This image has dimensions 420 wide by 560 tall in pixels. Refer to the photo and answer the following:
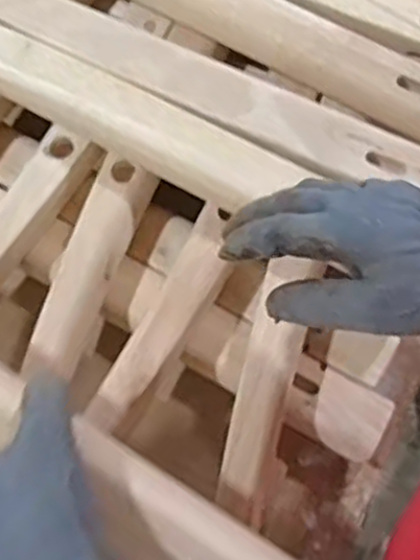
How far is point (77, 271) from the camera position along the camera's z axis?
1.759 ft

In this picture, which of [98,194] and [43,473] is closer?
[43,473]

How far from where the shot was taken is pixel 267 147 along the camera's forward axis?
1.667 feet

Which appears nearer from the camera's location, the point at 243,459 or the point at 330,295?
the point at 330,295

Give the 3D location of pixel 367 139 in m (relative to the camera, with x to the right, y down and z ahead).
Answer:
(0.105, -0.094, 0.500)

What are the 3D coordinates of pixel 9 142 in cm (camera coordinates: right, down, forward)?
(-15.7, -11.0, 61.0)

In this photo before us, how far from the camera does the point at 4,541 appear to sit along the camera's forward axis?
1.329 ft

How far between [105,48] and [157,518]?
1.025 feet

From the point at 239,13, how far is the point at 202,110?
0.275ft

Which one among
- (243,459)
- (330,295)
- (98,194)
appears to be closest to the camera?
(330,295)

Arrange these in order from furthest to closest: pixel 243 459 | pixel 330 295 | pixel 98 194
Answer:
pixel 98 194 → pixel 243 459 → pixel 330 295

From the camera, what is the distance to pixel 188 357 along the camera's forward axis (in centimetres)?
55.7

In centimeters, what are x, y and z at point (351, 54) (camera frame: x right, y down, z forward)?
(9.9, -15.8, 51.8)

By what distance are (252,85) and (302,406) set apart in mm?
220

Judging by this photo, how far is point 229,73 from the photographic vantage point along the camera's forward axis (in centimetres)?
52.5

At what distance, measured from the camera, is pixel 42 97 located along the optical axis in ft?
1.768

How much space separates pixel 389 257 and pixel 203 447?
0.262 meters

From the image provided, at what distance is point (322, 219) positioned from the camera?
0.366 metres

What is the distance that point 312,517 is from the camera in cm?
55.1

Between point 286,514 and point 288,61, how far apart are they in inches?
12.35

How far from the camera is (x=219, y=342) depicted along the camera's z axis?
54.9 centimetres

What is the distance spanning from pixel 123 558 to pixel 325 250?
7.69 inches
